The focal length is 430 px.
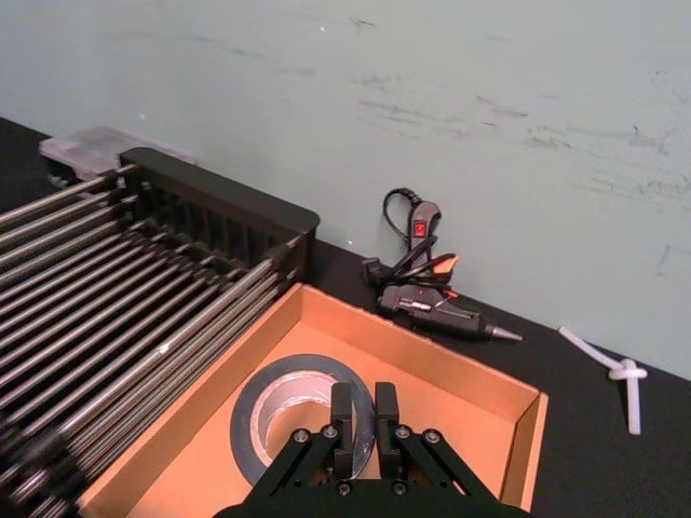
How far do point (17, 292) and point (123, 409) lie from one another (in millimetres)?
206

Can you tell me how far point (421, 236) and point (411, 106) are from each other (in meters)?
0.108

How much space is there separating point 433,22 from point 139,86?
35.6 centimetres

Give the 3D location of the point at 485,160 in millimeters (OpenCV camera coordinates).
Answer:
(110, -85, 340)

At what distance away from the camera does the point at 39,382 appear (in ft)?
0.947

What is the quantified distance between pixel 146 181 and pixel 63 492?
11.51 inches

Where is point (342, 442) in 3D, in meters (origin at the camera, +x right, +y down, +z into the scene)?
(-0.002, 0.065, 0.154)

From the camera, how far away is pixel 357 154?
0.395 meters

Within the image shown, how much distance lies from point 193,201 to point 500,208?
26.4 cm

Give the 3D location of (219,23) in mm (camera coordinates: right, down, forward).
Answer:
(-121, -228, 395)

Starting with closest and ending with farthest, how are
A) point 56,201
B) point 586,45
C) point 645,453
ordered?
1. point 586,45
2. point 645,453
3. point 56,201

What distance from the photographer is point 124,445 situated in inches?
9.16

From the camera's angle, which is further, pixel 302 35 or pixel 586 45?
pixel 302 35

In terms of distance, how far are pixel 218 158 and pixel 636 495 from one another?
19.00 inches

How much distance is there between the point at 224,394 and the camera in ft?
0.959

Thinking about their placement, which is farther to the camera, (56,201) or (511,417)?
(56,201)

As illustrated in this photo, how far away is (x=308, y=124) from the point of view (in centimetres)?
40.4

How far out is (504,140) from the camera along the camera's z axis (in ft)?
1.069

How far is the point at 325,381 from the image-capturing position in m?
0.191

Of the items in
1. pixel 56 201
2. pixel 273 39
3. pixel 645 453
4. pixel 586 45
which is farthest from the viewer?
pixel 273 39

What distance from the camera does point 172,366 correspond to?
0.247 metres

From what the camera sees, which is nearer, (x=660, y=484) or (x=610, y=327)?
(x=660, y=484)

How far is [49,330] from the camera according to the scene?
31.7 centimetres
